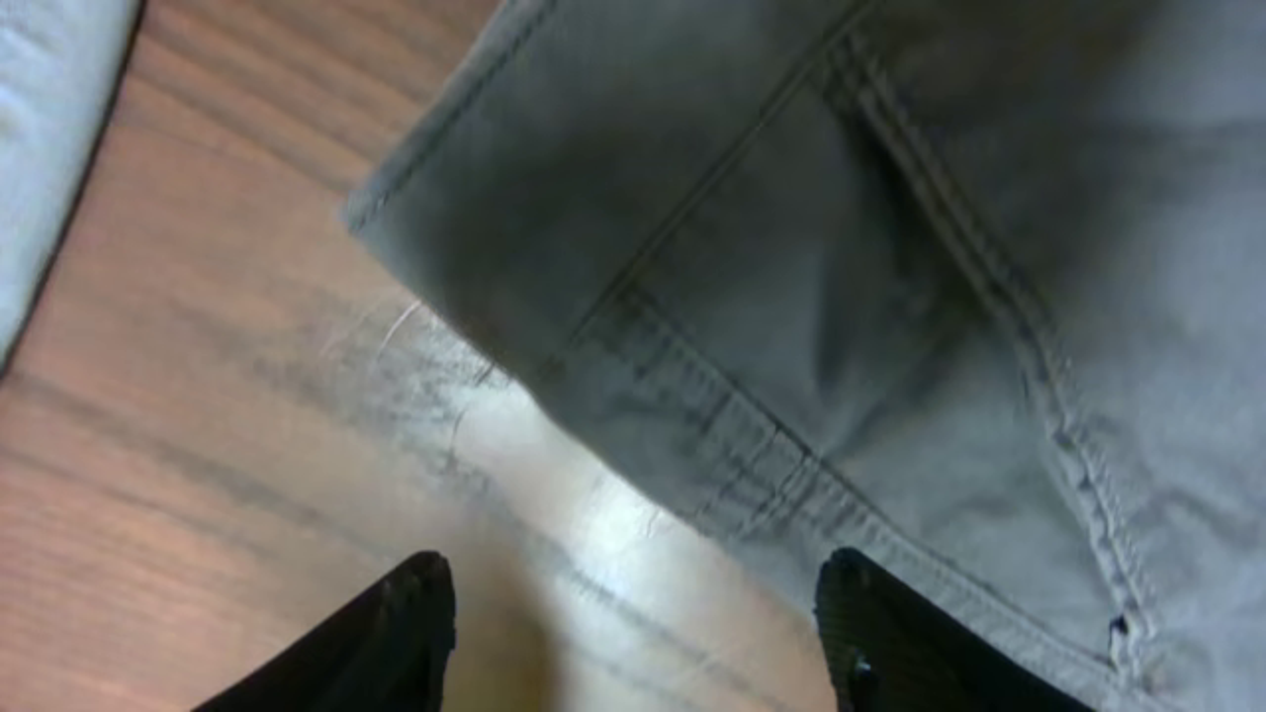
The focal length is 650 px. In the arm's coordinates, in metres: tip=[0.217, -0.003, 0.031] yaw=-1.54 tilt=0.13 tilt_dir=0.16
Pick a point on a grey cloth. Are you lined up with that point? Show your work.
Grey cloth: at (841, 240)
Going straight down, the gripper lands at: (637, 480)
Gap right in the picture ≈ 0.035 m
Gap up in the picture ≈ 0.045 m
Picture right, in the arm's axes = (cos(yaw), sin(yaw)) = (cos(-1.54), sin(-1.54)) = (0.031, -1.000)
Picture up, in the arm's axes = (-sin(yaw), cos(yaw)) = (1.000, 0.031)
Move = gap right · picture right + gap up · picture up = 0.035 · (0.031, -1.000) + 0.045 · (1.000, 0.031) = (0.046, -0.034) m
New position = tip + move = (0.217, -0.003) + (0.046, -0.034) = (0.263, -0.037) m
Length of the move = √(0.046² + (-0.034)²) = 0.057 m
Lined up (within 0.02 m)? 0.057 ≥ 0.02, so no
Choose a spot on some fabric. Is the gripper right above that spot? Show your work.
Fabric: at (64, 36)
Going straight down, the gripper lands at: (637, 480)
Gap right in the picture ≈ -0.099 m
Gap up in the picture ≈ 0.078 m
Picture right, in the arm's axes = (cos(yaw), sin(yaw)) = (cos(-1.54), sin(-1.54)) = (0.031, -1.000)
Picture up, in the arm's axes = (-sin(yaw), cos(yaw)) = (1.000, 0.031)
Move = gap right · picture right + gap up · picture up = -0.099 · (0.031, -1.000) + 0.078 · (1.000, 0.031) = (0.075, 0.101) m
New position = tip + move = (0.217, -0.003) + (0.075, 0.101) = (0.292, 0.098) m
Length of the move = √(0.075² + 0.101²) = 0.126 m
Lined up (within 0.02 m)? 0.126 ≥ 0.02, so no
